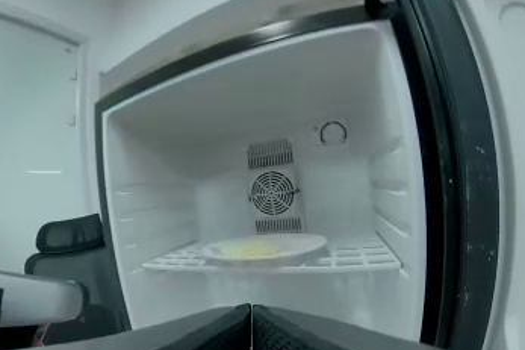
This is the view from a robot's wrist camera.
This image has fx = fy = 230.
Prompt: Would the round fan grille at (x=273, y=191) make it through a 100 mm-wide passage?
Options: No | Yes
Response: Yes

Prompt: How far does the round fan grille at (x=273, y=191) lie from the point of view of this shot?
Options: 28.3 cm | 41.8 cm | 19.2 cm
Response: 41.8 cm

